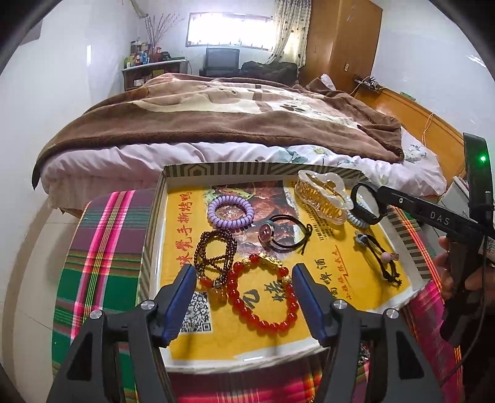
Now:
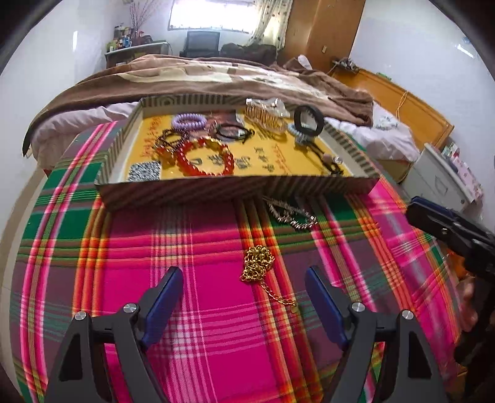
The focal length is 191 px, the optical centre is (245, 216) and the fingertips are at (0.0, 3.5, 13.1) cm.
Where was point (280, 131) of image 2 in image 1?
[339, 223]
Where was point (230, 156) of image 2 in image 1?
[293, 292]
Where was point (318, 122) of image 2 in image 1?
[379, 205]
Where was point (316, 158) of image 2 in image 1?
[374, 260]
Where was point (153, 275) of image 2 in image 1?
out of view
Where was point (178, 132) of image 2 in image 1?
[220, 233]
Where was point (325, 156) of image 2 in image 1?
[384, 256]
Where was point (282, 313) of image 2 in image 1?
out of view
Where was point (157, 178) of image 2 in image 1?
[207, 325]
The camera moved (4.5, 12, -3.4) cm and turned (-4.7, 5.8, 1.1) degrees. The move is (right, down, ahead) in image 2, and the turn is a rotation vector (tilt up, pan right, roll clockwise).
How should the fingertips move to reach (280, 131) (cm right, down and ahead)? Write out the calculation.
Match in image 1: (339, 223)
Lens distortion: too large to triangulate
Estimated depth ≈ 27.4 cm
Right of the camera ≈ 5.6 cm
Down from the camera ≈ -13.3 cm
From the fingertips = (right, down, depth) - fingertips = (5.6, -13.3, 27.4) - (0.0, 3.5, 13.1) = (5.6, -16.8, 14.3) cm
Between the fingers? no
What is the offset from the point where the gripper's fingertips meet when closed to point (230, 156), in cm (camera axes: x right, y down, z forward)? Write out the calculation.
Match in image 1: (293, 292)
Lens distortion: small
With the camera's turn undone = (293, 292) rotated by (4.7, -5.8, -1.1) degrees = (273, 272)
Shift in y = 272 - 156 = 116 px
Pixels from centre = 272 - 216 = 56 px
Depth = (focal length * move down - pixels from centre * move ahead) / shift = (191 * 12 - 56 * (-3.4)) / 116 = (2292 - (-190.4)) / 116 = 2482.4 / 116 = 21.4 cm
Right of the camera ≈ -1.7 cm
Down from the camera ≈ -7.0 cm
From the fingertips = (right, down, depth) - fingertips = (-1.7, -7.0, 21.4) - (0.0, 3.5, 13.1) = (-1.7, -10.5, 8.3) cm
Between the fingers? no
